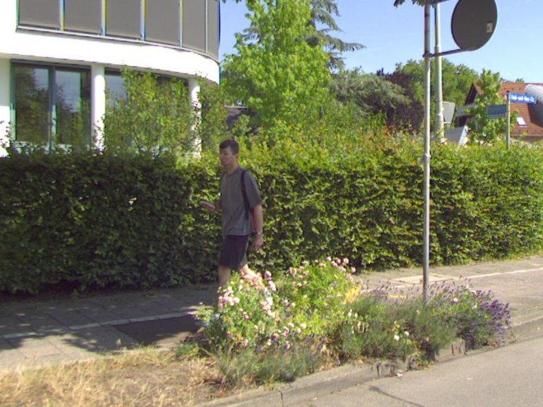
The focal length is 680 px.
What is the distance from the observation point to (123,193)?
8.23 meters

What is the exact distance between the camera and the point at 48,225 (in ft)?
25.9

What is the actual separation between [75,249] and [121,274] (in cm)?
65

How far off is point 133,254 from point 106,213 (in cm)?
63

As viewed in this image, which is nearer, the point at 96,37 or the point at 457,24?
the point at 457,24

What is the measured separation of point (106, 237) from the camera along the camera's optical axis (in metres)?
8.14

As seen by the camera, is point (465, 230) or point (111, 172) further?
point (465, 230)

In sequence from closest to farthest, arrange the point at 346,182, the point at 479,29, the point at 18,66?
1. the point at 479,29
2. the point at 346,182
3. the point at 18,66

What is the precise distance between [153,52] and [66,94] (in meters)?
5.86

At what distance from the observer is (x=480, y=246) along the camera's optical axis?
11.6 m

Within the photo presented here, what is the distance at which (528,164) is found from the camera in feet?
40.4

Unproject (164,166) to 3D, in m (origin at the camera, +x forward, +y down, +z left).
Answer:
(8.52, -0.45, 1.31)

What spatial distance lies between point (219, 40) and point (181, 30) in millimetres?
2592

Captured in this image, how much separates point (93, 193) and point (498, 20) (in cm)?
485

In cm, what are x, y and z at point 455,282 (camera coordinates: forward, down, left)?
(913, 103, -251)

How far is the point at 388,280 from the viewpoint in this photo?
30.5ft

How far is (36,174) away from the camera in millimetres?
7730

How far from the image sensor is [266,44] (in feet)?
72.2

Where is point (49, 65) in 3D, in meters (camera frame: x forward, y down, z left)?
(16.34, -3.17, 5.23)

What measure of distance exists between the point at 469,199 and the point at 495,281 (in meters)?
2.35

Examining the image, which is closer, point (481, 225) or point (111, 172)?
point (111, 172)

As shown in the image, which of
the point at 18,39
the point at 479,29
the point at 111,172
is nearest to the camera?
the point at 479,29

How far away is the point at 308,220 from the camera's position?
9721mm
